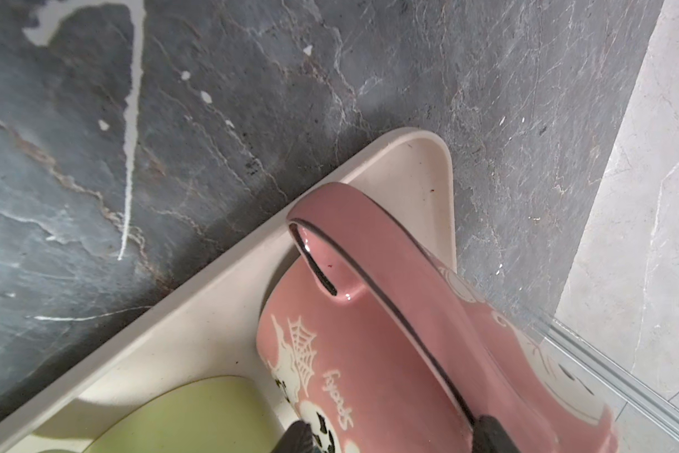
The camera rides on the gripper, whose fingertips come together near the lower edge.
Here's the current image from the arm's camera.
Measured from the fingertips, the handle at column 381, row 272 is 4 centimetres away.
